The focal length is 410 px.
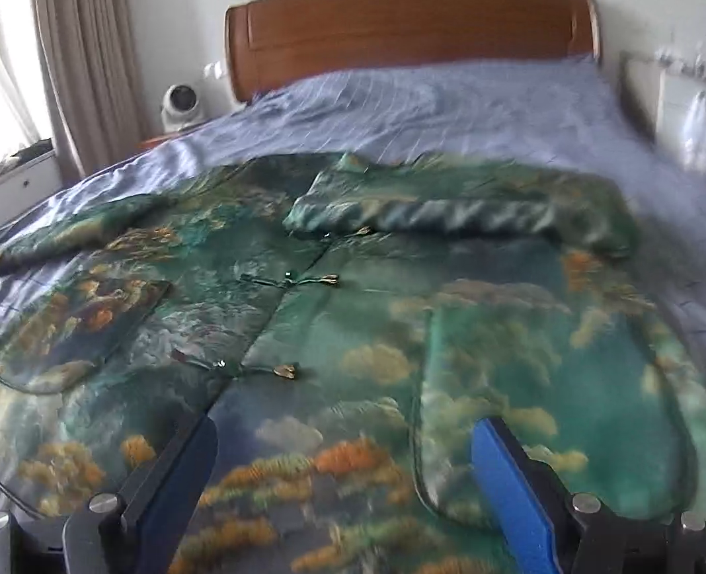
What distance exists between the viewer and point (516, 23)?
1393mm

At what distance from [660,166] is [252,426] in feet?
2.578

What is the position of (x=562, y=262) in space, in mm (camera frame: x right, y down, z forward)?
(154, -19, 270)

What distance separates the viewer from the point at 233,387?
0.663ft

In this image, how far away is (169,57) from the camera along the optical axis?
190.5cm

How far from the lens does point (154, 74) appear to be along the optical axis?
6.451 ft

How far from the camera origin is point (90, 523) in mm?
56

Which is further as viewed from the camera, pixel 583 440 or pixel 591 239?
pixel 591 239

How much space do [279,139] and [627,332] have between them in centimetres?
87.8

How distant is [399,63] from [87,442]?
180.7 centimetres

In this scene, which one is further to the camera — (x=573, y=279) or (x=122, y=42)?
(x=122, y=42)

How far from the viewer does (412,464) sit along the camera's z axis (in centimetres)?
15.1

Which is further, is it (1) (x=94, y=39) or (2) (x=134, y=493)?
(1) (x=94, y=39)

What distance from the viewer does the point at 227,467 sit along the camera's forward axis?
0.506 ft

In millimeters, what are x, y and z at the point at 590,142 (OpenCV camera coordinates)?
(530, -329, 755)

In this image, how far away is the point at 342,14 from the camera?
1553 mm

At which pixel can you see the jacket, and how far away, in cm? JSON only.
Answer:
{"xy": [403, 360], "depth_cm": 20.5}

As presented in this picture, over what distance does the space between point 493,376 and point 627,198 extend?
43.1cm
